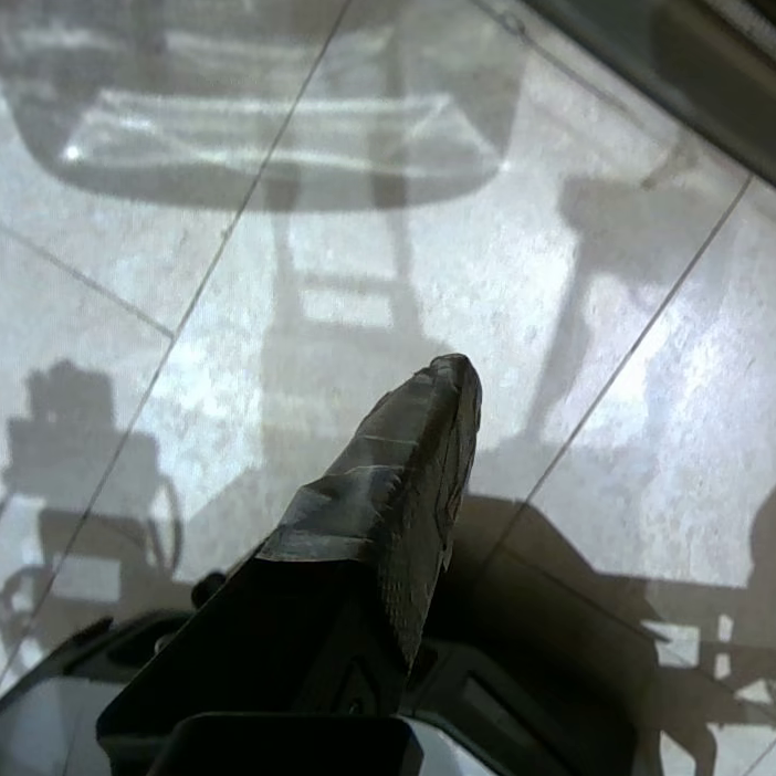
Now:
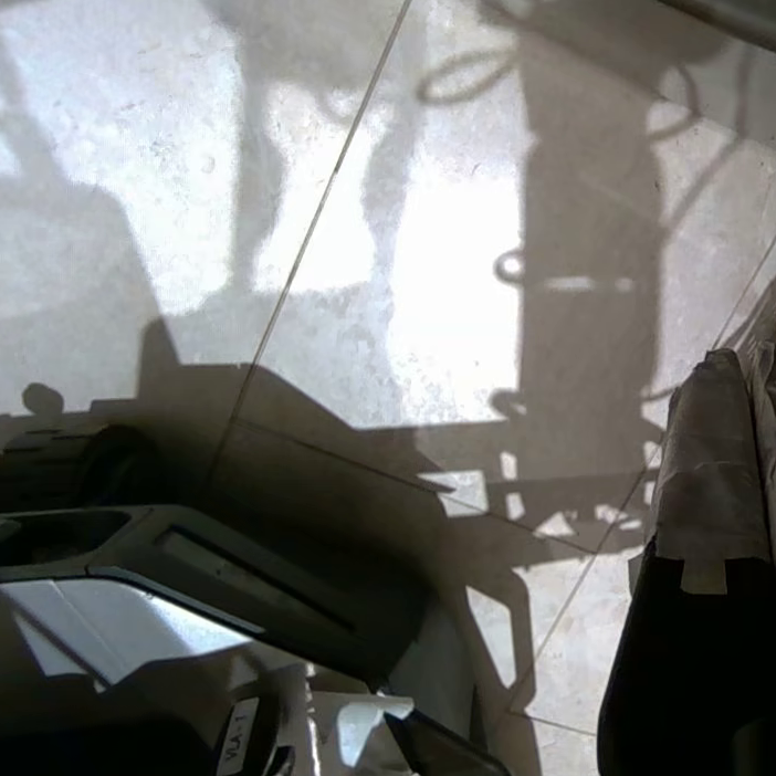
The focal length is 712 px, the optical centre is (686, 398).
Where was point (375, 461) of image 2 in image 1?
[607, 603]
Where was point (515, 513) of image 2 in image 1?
[721, 673]
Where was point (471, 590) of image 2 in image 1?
[664, 736]
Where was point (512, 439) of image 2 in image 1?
[733, 605]
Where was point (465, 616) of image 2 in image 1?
[655, 759]
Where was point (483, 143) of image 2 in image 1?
[763, 342]
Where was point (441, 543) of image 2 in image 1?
[648, 687]
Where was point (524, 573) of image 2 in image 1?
[717, 730]
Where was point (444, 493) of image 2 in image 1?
[661, 643]
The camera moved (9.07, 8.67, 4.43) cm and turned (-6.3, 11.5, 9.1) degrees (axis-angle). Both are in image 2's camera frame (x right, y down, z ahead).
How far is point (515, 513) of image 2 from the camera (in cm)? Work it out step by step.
Match in image 1: (721, 673)
Lens distortion: small
Corrected for the turn = (721, 673) rotated by (6.3, -11.5, -9.1) degrees = (615, 590)
Disparity in x = 615 - 515 = 100 px
Pixels from centre = 615 - 686 = -71 px
Depth = (focal length · move right - pixels from centre · move ahead) / disparity = (712 · 9.07 - (-71) · 4.43) / 100 = (6457.84 - (-314.53)) / 100 = 6772.37 / 100 = 67.7 cm
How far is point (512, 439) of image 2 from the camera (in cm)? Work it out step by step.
Match in image 1: (733, 605)
Lens distortion: small
Corrected for the turn = (733, 605) rotated by (6.3, -11.5, -9.1) degrees = (616, 524)
Disparity in x = 616 - 512 = 104 px
Pixels from centre = 616 - 686 = -70 px
Depth = (focal length · move right - pixels from centre · move ahead) / disparity = (712 · 9.07 - (-70) · 4.43) / 104 = (6457.84 - (-310.1)) / 104 = 6767.94 / 104 = 65.1 cm
